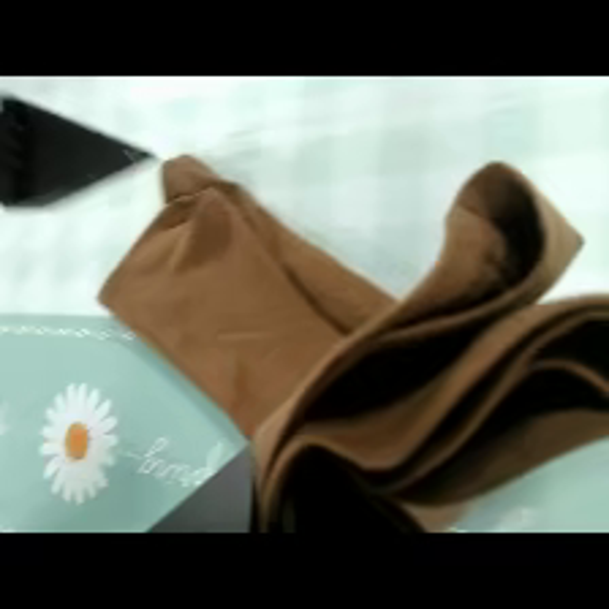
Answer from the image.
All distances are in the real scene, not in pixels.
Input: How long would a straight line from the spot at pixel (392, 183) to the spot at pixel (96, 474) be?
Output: 0.360m.
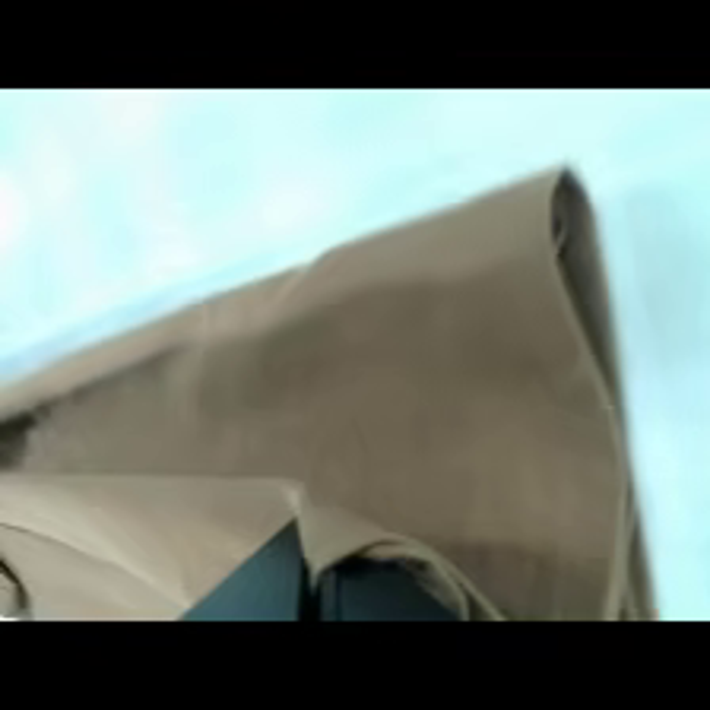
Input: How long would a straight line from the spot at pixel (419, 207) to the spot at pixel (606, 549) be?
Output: 0.106m.
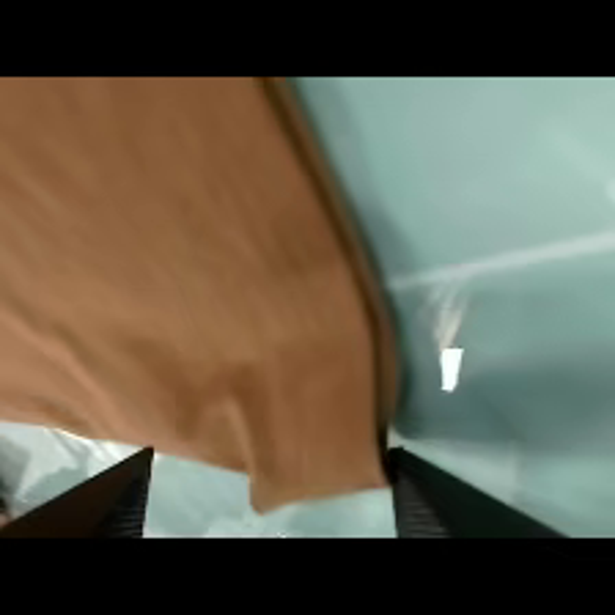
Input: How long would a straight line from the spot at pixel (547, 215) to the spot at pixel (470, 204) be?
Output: 0.014m.
